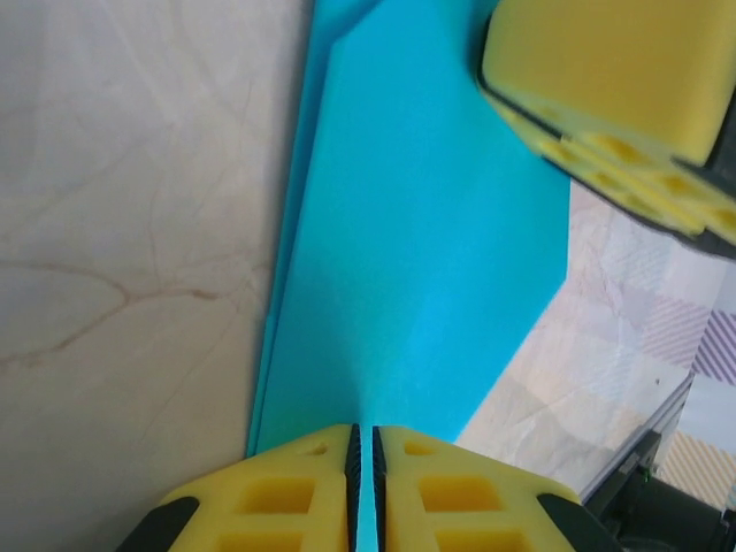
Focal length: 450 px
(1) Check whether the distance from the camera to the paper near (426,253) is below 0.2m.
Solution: Yes.
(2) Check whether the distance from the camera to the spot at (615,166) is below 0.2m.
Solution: Yes.
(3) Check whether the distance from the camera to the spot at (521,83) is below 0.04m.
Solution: No.
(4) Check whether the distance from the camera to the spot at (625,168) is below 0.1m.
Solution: Yes.
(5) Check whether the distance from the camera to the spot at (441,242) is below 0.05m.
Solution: No.
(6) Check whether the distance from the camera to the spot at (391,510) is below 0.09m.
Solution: Yes.
